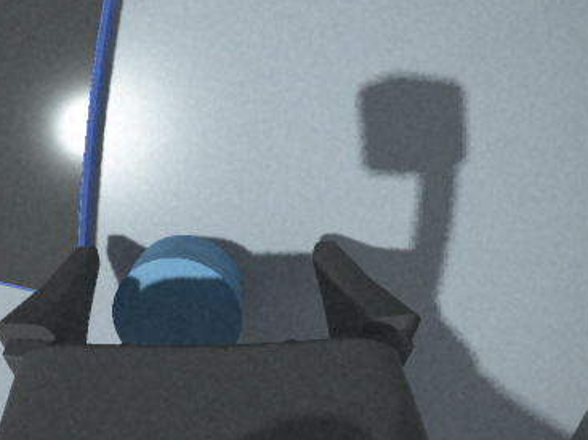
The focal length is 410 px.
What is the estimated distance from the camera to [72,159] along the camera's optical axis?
0.389ft

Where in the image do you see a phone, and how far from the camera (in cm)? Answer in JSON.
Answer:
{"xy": [21, 85], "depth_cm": 11.0}

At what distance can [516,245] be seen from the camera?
159 millimetres

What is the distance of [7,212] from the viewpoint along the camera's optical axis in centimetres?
11.8

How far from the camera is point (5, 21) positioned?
10.3cm

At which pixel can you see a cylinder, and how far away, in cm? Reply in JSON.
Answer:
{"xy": [180, 295], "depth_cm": 11.6}

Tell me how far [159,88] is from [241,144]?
3.3 cm

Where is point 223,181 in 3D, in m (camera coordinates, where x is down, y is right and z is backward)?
(-0.013, -0.024, -0.136)

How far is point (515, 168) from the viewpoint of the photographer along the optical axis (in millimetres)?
151

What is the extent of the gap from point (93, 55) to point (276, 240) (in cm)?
8.8

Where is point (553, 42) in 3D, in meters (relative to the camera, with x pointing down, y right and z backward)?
(-0.073, 0.115, -0.142)

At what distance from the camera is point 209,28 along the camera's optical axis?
123 millimetres

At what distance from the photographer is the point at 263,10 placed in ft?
0.409

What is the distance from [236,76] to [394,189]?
68mm

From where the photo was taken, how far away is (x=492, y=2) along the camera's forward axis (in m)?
0.135
